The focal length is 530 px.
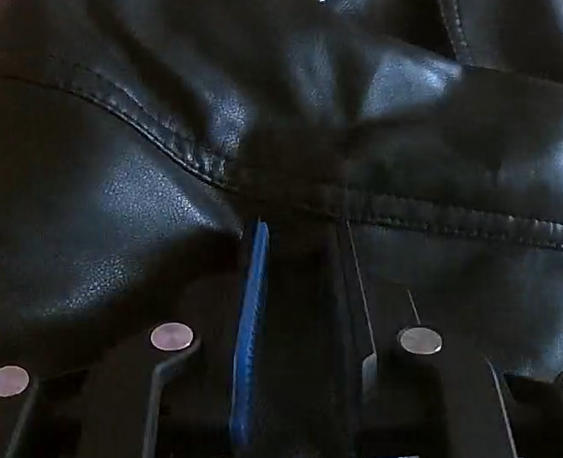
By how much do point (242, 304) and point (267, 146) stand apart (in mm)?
40

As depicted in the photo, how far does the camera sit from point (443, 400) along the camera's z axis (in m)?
0.068

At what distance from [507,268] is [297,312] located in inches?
2.12

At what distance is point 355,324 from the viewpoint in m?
0.088

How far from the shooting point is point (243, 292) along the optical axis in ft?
0.302

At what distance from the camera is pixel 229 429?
0.069 m

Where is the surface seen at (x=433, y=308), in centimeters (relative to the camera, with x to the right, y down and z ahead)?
(3.3, 1.9, 11.4)

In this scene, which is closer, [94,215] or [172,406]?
[172,406]

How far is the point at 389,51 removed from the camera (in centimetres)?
13.0

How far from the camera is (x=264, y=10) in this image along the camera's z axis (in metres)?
0.120

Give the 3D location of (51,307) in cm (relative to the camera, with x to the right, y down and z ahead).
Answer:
(-4.2, 1.6, 9.1)

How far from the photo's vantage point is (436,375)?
0.238ft

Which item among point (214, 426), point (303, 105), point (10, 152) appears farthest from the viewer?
point (303, 105)

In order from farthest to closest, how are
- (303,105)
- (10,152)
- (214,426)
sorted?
(303,105) → (10,152) → (214,426)

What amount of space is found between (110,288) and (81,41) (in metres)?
0.054

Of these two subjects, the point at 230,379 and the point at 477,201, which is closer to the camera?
the point at 230,379

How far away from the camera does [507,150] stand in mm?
125

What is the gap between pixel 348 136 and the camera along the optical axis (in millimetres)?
119

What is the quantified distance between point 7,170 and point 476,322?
106 mm

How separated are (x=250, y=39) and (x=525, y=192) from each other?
0.079 meters

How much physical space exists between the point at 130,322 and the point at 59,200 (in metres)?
0.027

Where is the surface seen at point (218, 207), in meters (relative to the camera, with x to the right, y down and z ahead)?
(-0.013, -0.004, 0.110)
